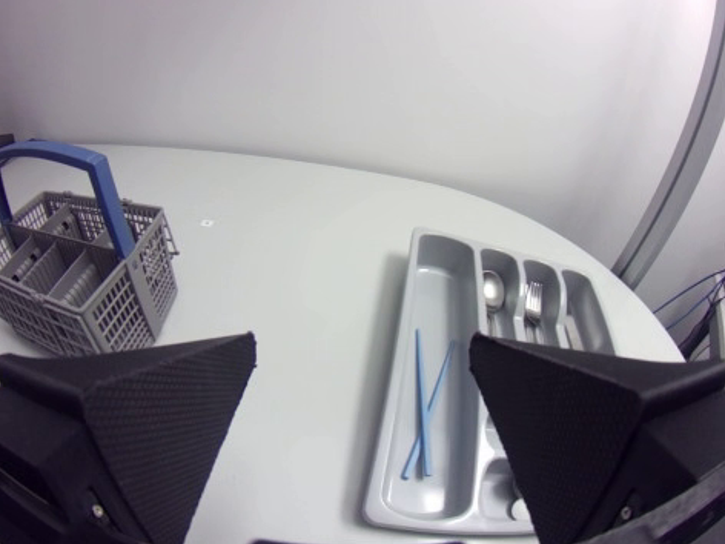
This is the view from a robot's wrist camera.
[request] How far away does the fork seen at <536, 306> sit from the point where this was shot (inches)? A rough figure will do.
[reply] 17 inches
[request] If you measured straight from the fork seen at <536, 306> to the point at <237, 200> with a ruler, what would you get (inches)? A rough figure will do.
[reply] 20 inches
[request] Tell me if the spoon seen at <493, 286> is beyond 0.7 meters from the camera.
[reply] nope
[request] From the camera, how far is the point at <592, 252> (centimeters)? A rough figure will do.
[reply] 82 centimeters
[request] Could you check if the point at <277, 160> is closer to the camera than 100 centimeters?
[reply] yep
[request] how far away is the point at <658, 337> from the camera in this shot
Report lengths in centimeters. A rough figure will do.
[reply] 44 centimeters
